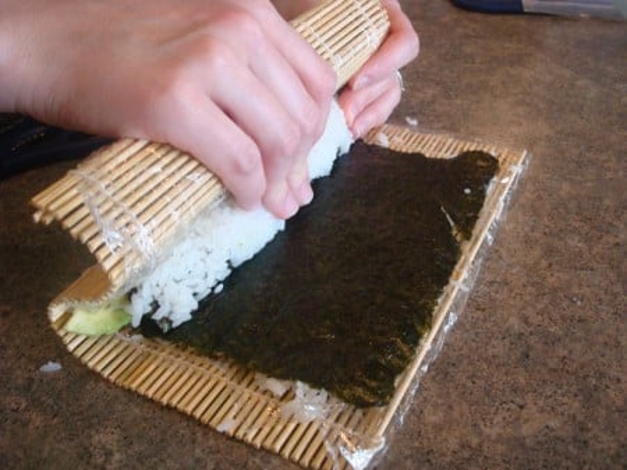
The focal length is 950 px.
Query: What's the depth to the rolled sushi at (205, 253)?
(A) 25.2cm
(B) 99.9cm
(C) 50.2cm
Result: C
